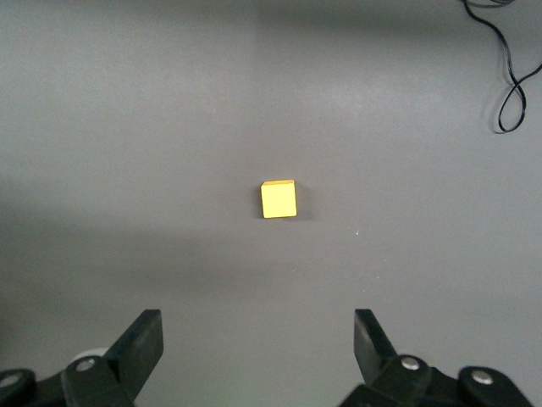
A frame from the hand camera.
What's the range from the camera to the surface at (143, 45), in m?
0.513 m.
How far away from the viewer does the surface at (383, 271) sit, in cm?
56.4 cm.
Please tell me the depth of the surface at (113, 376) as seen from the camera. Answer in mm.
101 mm.
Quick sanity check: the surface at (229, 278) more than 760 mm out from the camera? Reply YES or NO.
NO.
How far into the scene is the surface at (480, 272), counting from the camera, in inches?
21.9 in.
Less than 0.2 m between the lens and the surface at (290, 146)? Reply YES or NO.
NO.
